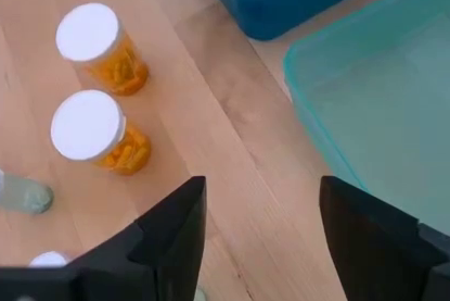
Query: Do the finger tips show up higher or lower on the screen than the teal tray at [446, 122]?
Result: The finger tips are lower in the 2D image.
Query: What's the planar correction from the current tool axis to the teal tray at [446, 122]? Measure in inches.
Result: It's 5.5 in to the right and 0.9 in down.
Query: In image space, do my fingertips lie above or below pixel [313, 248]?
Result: In the 2D image, the fingertips are above pixel [313, 248].
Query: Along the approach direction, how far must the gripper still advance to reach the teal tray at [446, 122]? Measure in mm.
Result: Roughly 133 mm.
